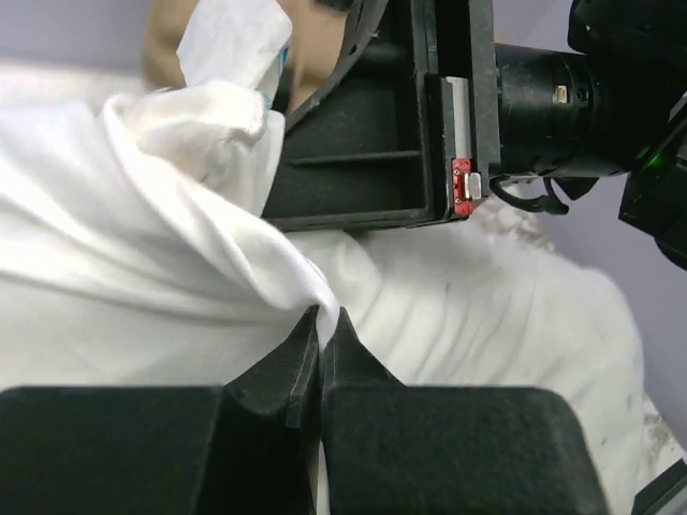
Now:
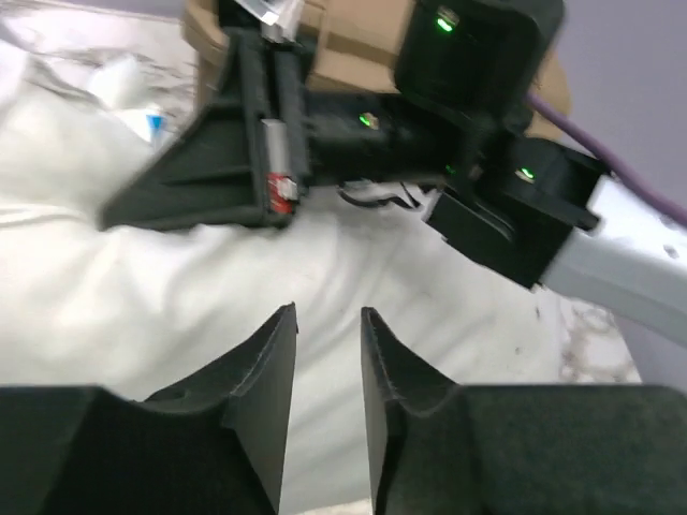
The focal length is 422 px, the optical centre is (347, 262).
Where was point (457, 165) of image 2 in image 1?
moved
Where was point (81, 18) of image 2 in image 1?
[27, 83]
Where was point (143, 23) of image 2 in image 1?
[96, 84]
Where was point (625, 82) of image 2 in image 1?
hidden
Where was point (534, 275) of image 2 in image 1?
moved
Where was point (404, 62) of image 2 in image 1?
moved
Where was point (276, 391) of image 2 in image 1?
on the gripper
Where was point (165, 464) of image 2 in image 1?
on the gripper
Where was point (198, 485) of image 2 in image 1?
on the gripper
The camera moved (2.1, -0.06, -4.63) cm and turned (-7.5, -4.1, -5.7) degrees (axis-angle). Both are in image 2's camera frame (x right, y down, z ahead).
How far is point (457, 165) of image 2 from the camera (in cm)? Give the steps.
Same point in image 1: it moved, so can't triangulate
Depth by eye ≈ 22.5 cm
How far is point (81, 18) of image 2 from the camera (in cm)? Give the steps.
Same point in image 1: (27, 83)
Lens distortion: small
With the camera's turn undone = (27, 83) rotated by (7.5, 4.1, 5.7) degrees = (74, -6)
Parallax in y = -6 − 18 = -24 px
Pixels from centre = -6 − 262 = -268 px
Depth = (focal length × move down − pixels from centre × move ahead) / parallax = (422 × (-0.06) − (-268) × (-4.63)) / (-24) = (-25.32 − 1240.84) / (-24) = -1266.16 / (-24) = 52.8 cm
